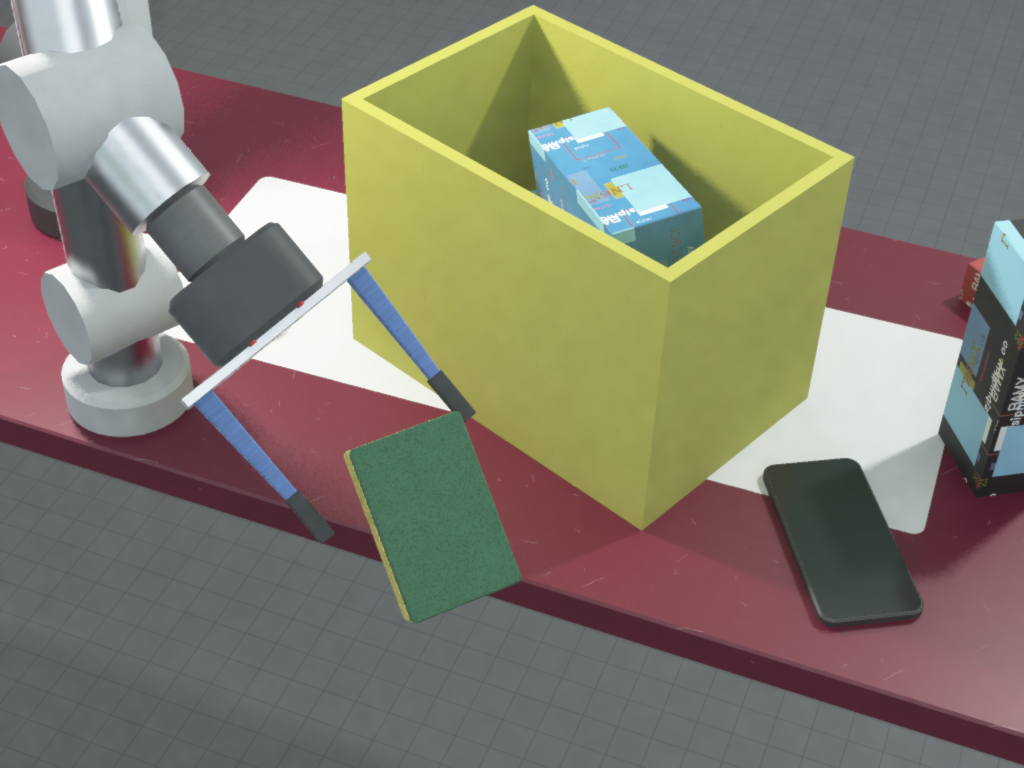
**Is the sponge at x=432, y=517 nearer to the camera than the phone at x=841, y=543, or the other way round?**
The sponge.

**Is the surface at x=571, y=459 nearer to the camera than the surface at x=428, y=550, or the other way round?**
The surface at x=428, y=550.

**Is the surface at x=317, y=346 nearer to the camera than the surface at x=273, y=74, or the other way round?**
The surface at x=317, y=346.

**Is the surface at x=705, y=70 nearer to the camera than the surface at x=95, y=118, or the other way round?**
The surface at x=95, y=118.

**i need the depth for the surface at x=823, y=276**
Approximately 117.4 cm.

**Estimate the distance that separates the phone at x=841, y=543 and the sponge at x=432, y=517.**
Approximately 35.4 cm.

